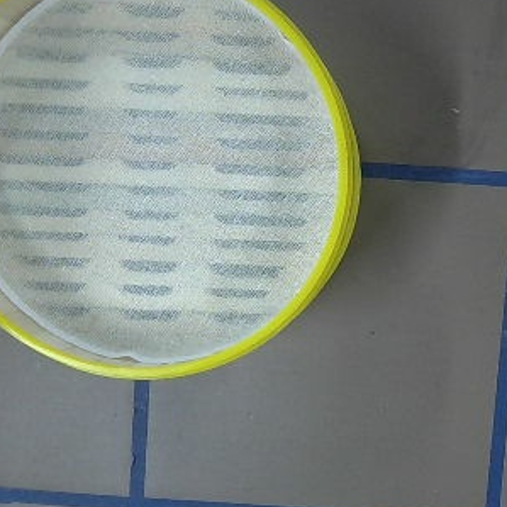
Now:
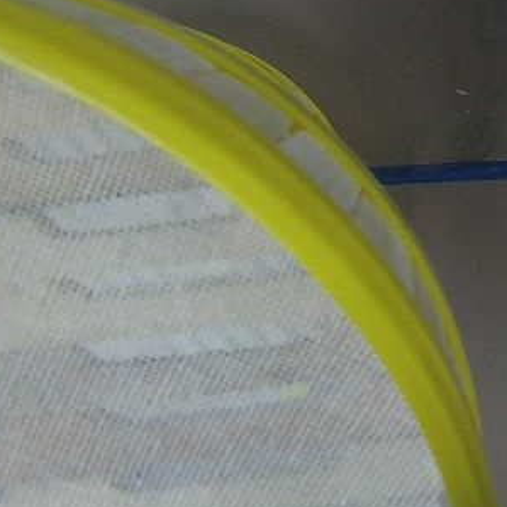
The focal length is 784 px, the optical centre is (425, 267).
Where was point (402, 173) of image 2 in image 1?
[399, 171]
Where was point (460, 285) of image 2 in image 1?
[437, 270]
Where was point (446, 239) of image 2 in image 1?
[430, 230]
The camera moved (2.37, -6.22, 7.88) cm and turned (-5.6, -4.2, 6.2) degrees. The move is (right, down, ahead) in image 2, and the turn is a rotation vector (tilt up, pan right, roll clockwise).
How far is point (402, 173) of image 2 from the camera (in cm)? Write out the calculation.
Same point in image 1: (399, 171)
Lens distortion: small
Without the rotation = (399, 171) rotated by (5.6, 4.2, -6.2) degrees = (442, 92)
Shift in y = 92 - 173 = -81 px
Pixels from centre = 92 - 267 = -175 px
Depth = (focal length * move down - pixels from centre * move ahead) / shift = (784 * (-6.22) - (-175) * 7.88) / (-81) = (-4876.48 - (-1379)) / (-81) = -3497.48 / (-81) = 43.2 cm
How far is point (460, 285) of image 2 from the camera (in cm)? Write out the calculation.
Same point in image 1: (437, 270)
Lens distortion: small
Without the rotation = (437, 270) rotated by (5.6, 4.2, -6.2) degrees = (491, 189)
Shift in y = 189 - 285 = -96 px
Pixels from centre = 189 - 267 = -78 px
Depth = (focal length * move down - pixels from centre * move ahead) / shift = (784 * (-6.22) - (-78) * 7.88) / (-96) = (-4876.48 - (-614.64)) / (-96) = -4261.84 / (-96) = 44.4 cm
